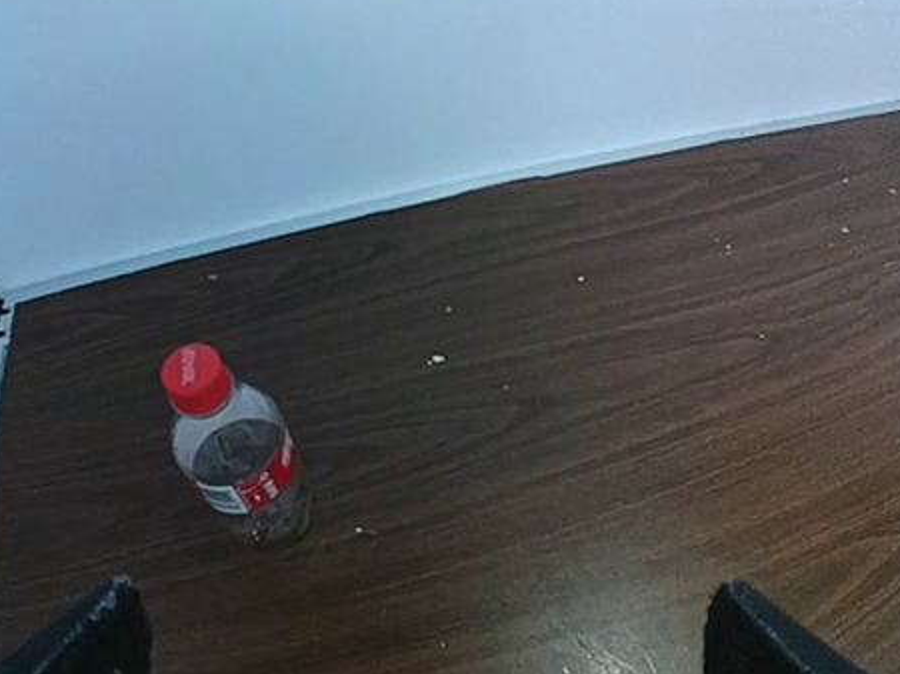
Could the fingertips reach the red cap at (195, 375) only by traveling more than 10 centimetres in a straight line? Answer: yes
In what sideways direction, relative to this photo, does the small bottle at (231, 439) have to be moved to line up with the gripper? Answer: right
